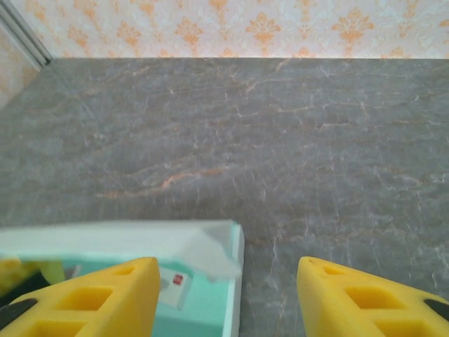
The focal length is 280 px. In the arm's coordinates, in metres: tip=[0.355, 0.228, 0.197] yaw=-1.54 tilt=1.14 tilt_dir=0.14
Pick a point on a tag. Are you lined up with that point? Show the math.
Tag: pixel (172, 284)
Spot straight below the gripper: (274, 336)
Error right in the picture ~ -0.090 m
Error up in the picture ~ 0.043 m
Picture right, in the arm's axes = (cos(yaw), sin(yaw)) = (cos(-1.54), sin(-1.54)) = (0.031, -1.000)
Picture up, in the arm's axes = (-sin(yaw), cos(yaw)) = (1.000, 0.031)
Move = error right * picture right + error up * picture up = -0.090 * (0.031, -1.000) + 0.043 * (1.000, 0.031) = (0.040, 0.091) m
New position = tip + move = (0.355, 0.228) + (0.040, 0.091) = (0.395, 0.319) m
Length of the move = sqrt(0.040**2 + 0.091**2) = 0.099 m
Lined up (within 0.02 m)? 0.099 >= 0.02, so no
